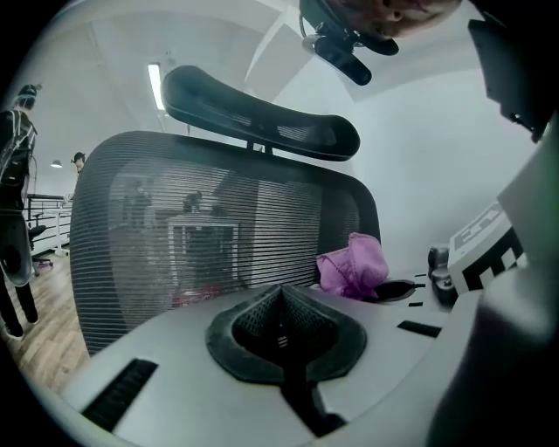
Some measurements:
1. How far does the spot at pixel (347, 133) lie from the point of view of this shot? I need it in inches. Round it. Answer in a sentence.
The spot at pixel (347, 133) sits 9 inches from the camera.
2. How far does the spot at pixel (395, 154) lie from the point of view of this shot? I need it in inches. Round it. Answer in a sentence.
The spot at pixel (395, 154) sits 12 inches from the camera.
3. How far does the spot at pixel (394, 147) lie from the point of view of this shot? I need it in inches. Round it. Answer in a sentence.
The spot at pixel (394, 147) sits 12 inches from the camera.
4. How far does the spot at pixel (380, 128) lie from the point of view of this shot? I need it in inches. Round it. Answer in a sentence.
The spot at pixel (380, 128) sits 13 inches from the camera.
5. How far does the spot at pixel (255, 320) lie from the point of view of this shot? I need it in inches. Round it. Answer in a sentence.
The spot at pixel (255, 320) sits 3 inches from the camera.
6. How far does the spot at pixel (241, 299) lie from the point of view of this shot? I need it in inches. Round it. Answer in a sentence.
The spot at pixel (241, 299) sits 3 inches from the camera.
